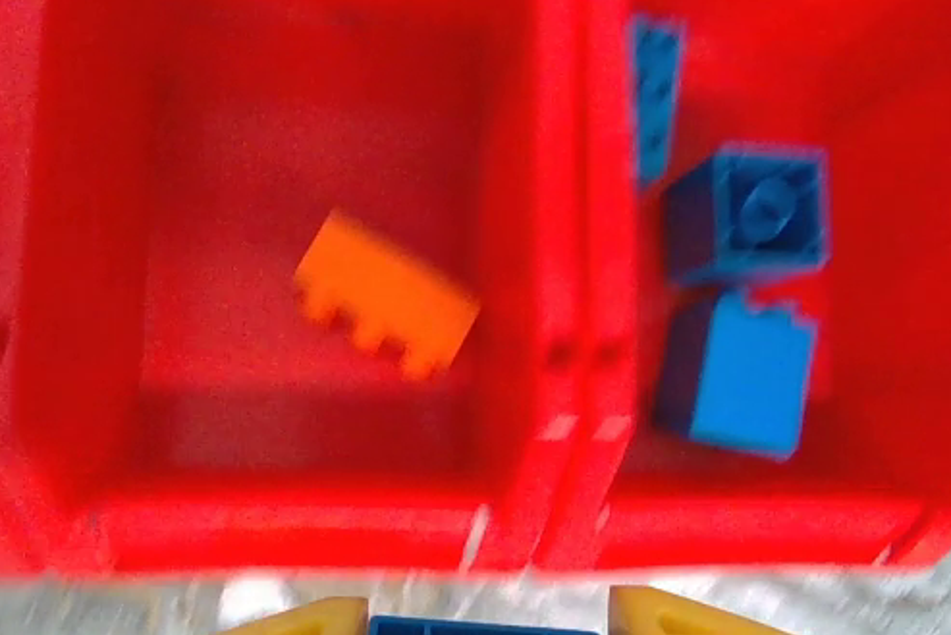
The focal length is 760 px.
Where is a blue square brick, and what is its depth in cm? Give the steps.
Location: (735, 377)
Opposite edges: (666, 357), (806, 386)
Size in the image = sqrt((806 - 666)**2 + (386 - 357)**2) = 143 px
Physical size ~ 4.0 cm
Distance = focal length * physical size / size in the image = 760 * 4.0 / 143 = 21.3 cm
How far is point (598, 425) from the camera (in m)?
0.159
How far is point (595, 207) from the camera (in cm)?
16.2
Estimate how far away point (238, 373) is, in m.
0.223
